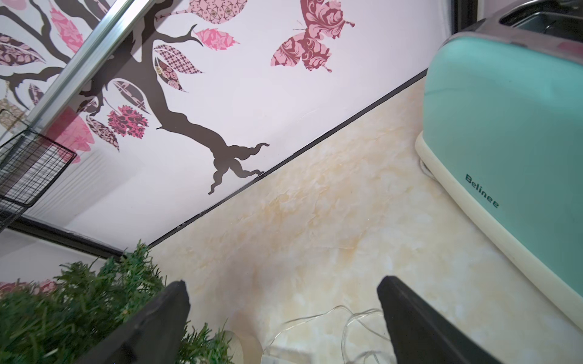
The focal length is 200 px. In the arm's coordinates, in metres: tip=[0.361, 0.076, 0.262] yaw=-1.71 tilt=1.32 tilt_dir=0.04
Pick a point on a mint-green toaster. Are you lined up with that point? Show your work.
Mint-green toaster: at (499, 146)
Spot straight below the gripper: (404, 358)
Error right in the image ≈ 0.158 m
Error up in the image ≈ 0.122 m
Image right, in the arm's axes = (cos(yaw), sin(yaw)) = (cos(-1.71), sin(-1.71)) = (-0.139, -0.990)
Image up, in the arm's axes = (-sin(yaw), cos(yaw)) = (0.990, -0.139)
Move = error right · image right + error up · image up = 0.158 · (-0.139, -0.990) + 0.122 · (0.990, -0.139) = (0.099, -0.173) m
Target = tip + move = (0.361, 0.076) + (0.099, -0.173) = (0.460, -0.097) m
Distance to move = √(0.099² + (-0.173)²) = 0.199 m
Lined up (within 0.02 m)? 0.199 ≥ 0.02, so no
